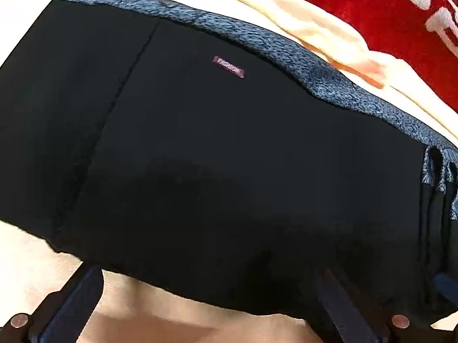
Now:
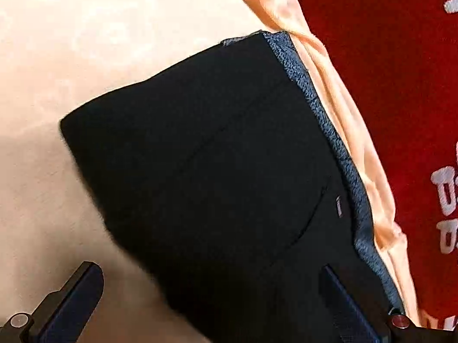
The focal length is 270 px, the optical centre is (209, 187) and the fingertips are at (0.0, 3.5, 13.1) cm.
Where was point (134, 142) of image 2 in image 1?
[1, 135]
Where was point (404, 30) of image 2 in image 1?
out of view
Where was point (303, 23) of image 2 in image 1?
out of view
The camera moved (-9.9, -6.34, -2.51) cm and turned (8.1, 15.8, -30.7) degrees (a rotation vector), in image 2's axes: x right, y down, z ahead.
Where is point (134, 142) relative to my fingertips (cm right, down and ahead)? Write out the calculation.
Match in image 1: (1, 135)
Lens distortion: too large to triangulate
Depth by eye: about 11.8 cm
Right of the camera: about -3.4 cm
Down from the camera: about -2.1 cm
Offset = (right, down, depth) - fingertips = (-3.4, -2.1, 11.8) - (0.0, 3.5, 13.1) = (-3.4, -5.6, -1.3) cm
Between the fingers? no
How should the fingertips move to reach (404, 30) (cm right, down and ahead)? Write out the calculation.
Match in image 1: out of view, so can't triangulate
Depth by eye: about 16.9 cm
Right of the camera: about 18.3 cm
Down from the camera: about -14.7 cm
Offset = (right, down, depth) - fingertips = (18.3, -14.7, 16.9) - (0.0, 3.5, 13.1) = (18.3, -18.2, 3.8) cm
Between the fingers? no
